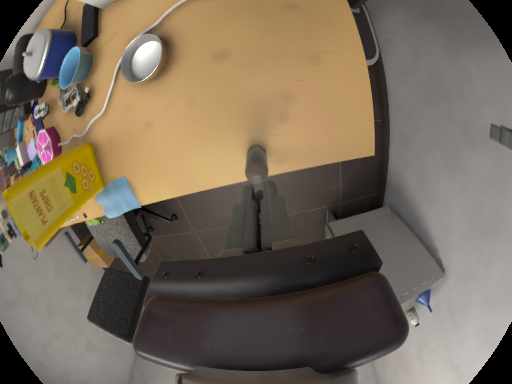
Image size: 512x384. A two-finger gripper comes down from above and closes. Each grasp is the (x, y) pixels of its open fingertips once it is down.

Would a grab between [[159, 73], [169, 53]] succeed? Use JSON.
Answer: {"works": false, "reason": "too_narrow"}

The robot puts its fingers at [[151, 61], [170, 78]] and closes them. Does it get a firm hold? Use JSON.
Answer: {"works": true}

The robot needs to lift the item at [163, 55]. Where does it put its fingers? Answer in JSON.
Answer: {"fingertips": [[155, 61], [173, 65]]}

